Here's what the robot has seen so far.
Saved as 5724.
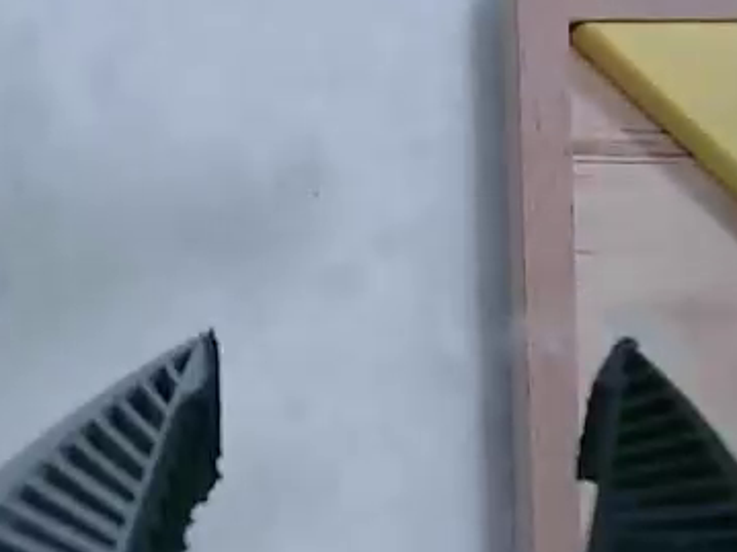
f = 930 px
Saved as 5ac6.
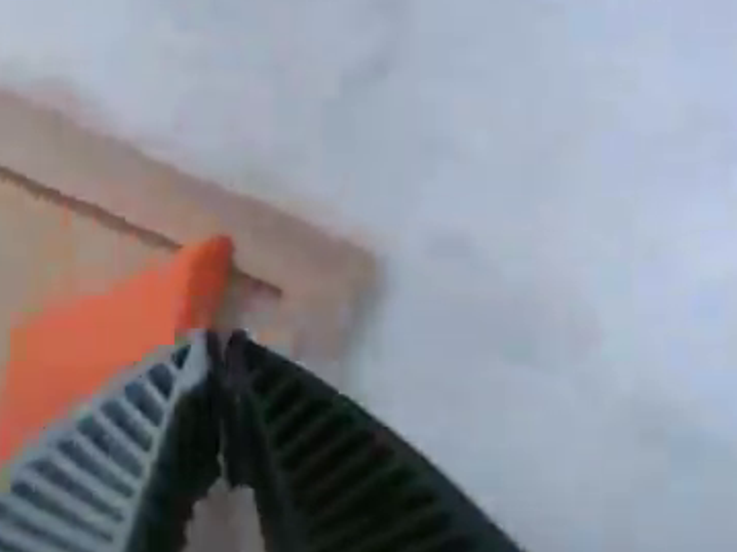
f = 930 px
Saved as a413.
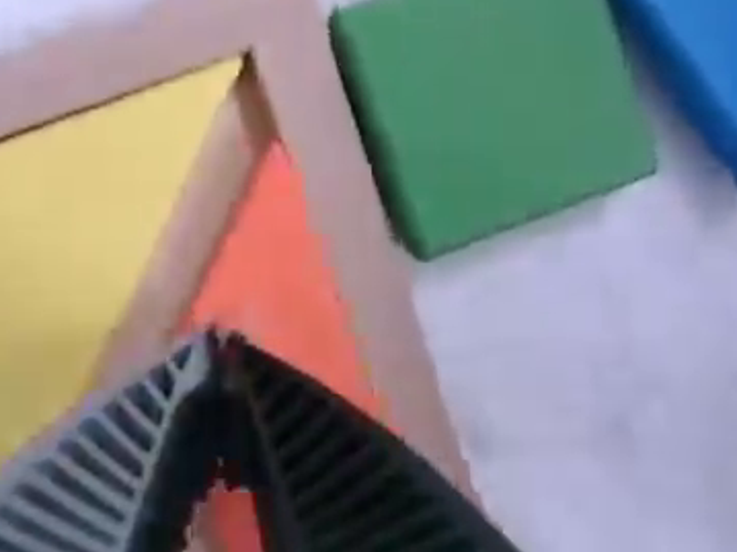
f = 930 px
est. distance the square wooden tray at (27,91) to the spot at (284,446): 53 mm.
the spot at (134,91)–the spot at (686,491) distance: 96 mm.
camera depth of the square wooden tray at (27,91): 110 mm.
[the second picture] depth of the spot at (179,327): 124 mm.
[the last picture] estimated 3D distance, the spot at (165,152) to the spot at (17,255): 23 mm.
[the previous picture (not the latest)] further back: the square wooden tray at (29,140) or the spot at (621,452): The spot at (621,452).
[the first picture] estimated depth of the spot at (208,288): 168 mm.
